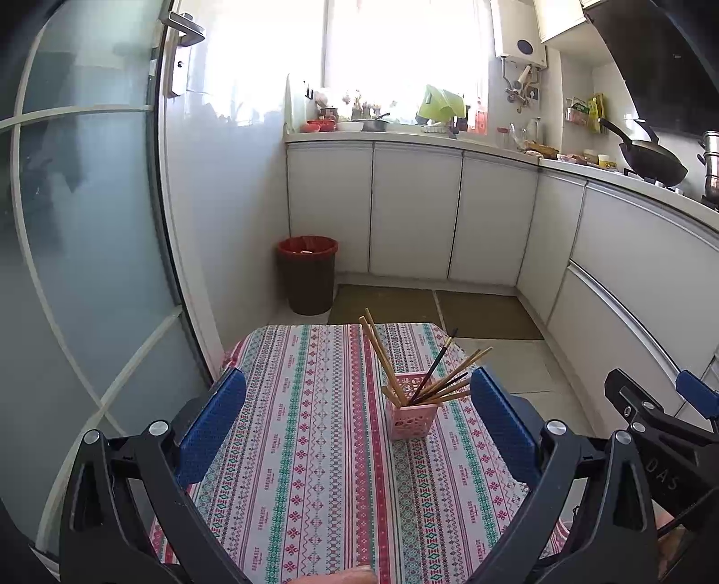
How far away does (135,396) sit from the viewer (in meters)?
0.313

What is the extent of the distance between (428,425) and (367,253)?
1.038 meters

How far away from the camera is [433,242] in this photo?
4.248 ft

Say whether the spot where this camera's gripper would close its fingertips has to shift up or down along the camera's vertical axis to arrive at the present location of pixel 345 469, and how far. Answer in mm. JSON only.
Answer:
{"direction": "down", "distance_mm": 249}

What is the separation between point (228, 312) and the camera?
81.5cm

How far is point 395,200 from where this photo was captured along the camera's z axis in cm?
121.5

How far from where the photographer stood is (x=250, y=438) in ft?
1.377

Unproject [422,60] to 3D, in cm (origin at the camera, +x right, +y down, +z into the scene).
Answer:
(41.4, -153.1, 130.4)

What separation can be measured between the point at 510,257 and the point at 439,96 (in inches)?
36.76

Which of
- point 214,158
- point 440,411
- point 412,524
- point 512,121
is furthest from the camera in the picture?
point 512,121

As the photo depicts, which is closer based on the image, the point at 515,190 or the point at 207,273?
the point at 207,273

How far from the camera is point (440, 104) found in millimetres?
1169

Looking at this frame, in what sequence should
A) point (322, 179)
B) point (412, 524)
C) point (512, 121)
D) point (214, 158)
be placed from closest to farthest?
point (412, 524) → point (214, 158) → point (322, 179) → point (512, 121)

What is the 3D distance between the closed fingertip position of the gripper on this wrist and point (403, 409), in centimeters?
29.3

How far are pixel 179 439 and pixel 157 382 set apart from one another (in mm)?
449

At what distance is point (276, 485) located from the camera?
0.346m

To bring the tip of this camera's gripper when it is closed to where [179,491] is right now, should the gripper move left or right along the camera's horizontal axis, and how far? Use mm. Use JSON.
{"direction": "left", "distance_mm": 44}

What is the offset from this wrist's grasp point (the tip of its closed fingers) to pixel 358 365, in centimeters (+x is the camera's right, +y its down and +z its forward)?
(-0.2, 12.4, 46.9)

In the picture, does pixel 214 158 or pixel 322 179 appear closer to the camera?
pixel 214 158

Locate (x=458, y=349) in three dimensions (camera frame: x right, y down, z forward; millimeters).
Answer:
(245, 137, 651)

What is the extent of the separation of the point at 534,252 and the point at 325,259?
39.09 inches

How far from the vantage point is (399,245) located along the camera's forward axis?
1.322 metres

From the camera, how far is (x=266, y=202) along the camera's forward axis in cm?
102.3

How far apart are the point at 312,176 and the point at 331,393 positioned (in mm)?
1010

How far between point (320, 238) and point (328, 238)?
0.148ft

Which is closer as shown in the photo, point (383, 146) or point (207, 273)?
point (207, 273)

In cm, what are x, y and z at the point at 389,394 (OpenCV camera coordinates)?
(4.7, 15.9, 41.8)
